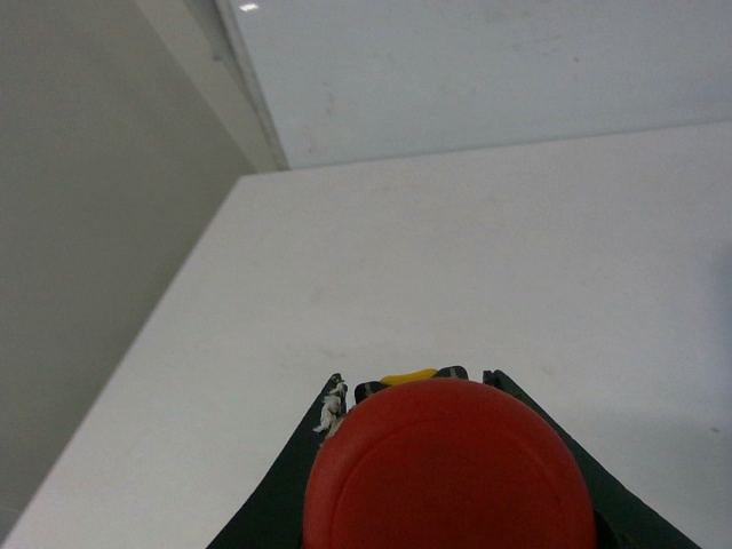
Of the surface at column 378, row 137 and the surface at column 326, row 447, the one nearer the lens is the surface at column 326, row 447.
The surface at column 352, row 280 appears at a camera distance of 42 centimetres.
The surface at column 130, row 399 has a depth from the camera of 43 centimetres.
